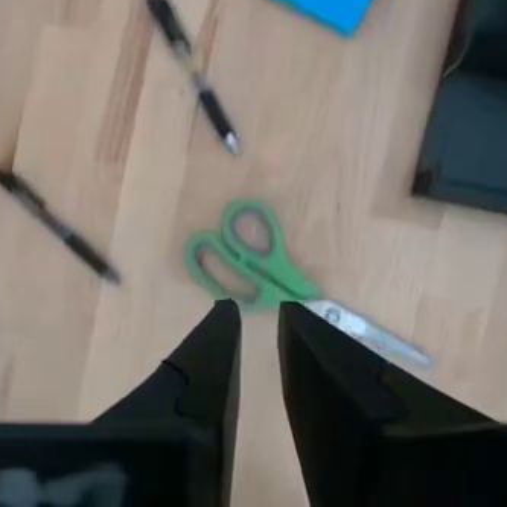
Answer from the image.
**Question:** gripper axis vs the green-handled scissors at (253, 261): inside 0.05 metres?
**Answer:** no

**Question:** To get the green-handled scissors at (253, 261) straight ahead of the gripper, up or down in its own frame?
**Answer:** down

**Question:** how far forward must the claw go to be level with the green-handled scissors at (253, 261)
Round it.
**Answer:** approximately 0.24 metres

